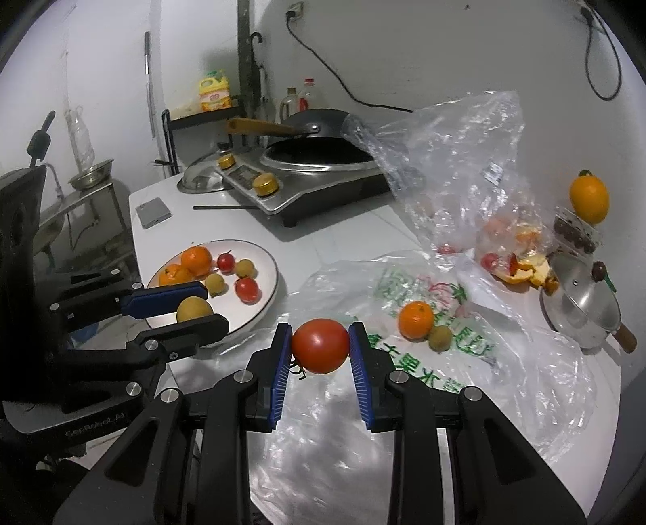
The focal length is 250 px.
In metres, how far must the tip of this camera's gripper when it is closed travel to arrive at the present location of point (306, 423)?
0.11

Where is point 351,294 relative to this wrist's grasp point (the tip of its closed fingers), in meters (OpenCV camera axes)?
(0.037, -0.001, 0.160)

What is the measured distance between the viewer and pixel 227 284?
30.7cm

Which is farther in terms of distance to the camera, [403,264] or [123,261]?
[123,261]

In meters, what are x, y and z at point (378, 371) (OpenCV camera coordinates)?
(0.022, 0.040, 0.085)

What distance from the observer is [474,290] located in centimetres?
22.8

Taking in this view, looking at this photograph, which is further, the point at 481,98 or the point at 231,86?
the point at 231,86

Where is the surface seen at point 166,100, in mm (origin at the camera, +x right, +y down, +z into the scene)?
(-731, -786, 833)

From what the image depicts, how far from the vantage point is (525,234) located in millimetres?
318

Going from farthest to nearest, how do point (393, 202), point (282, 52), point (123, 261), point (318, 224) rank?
point (123, 261) > point (282, 52) > point (393, 202) > point (318, 224)

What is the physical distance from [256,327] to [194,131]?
1.24 meters

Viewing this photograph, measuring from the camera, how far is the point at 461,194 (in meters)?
0.31

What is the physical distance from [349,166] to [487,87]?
41.9 cm

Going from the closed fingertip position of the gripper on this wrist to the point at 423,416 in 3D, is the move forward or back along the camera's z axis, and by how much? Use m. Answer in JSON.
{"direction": "back", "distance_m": 0.072}

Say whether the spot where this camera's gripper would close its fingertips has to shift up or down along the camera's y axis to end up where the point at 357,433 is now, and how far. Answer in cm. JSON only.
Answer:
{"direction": "down", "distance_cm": 10.7}

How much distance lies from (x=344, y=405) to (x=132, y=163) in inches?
65.94

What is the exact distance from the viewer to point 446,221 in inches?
12.89

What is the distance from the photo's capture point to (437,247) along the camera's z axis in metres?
0.35

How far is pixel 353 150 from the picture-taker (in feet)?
1.56

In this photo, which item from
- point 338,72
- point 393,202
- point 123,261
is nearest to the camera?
point 393,202

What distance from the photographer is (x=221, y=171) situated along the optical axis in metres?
0.52

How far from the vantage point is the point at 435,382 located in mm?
205

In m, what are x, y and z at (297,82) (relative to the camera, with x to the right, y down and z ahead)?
(-0.085, -0.721, 0.798)

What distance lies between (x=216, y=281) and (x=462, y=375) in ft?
0.98

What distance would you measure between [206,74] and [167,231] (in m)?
0.99

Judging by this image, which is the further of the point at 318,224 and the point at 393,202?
the point at 393,202

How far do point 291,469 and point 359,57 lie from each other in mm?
921
